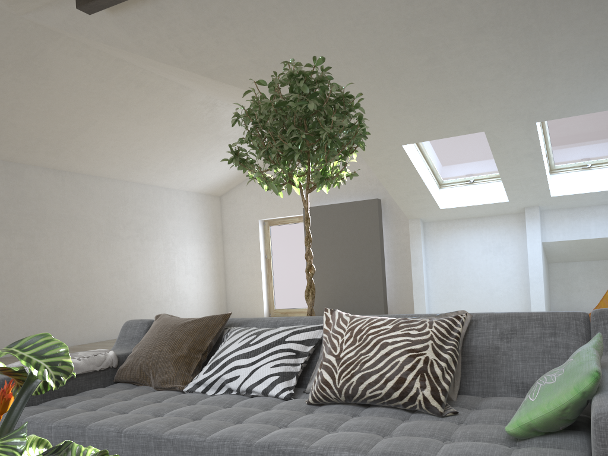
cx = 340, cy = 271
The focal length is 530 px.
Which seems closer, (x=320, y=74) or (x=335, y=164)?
(x=320, y=74)

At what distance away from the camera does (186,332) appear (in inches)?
95.0

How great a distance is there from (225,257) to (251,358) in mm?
9926

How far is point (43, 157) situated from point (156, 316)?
6.37 meters

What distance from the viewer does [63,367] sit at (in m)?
0.73

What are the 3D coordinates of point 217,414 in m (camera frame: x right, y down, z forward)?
(-0.43, 0.49, 1.82)

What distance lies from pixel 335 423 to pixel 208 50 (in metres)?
4.99

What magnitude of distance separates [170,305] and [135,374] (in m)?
8.14

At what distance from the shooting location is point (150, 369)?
2.38m

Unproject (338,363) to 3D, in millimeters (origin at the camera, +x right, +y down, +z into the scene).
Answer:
(-8, 319, 1828)

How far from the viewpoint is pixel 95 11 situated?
4.96m

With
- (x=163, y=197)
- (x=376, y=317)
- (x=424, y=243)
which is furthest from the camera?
(x=163, y=197)

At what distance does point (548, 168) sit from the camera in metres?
7.51

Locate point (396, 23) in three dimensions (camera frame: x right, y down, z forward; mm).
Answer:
(524, -2328, 4942)

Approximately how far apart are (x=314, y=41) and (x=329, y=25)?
0.26 meters

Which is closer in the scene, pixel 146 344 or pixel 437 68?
pixel 146 344

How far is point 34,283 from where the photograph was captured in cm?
778

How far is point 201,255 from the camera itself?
1112cm

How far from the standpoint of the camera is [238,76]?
588cm

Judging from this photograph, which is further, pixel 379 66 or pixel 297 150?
pixel 379 66

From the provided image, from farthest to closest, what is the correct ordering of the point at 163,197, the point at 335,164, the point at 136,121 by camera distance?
the point at 163,197, the point at 136,121, the point at 335,164

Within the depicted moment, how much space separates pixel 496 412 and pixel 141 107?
737cm

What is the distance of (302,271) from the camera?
36.6 ft
